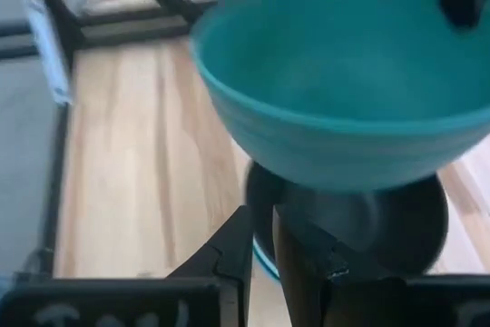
What's the straight-line gap from fingertip to the teal bowl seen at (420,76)? A rough figure will do.
It's 0.15 meters.
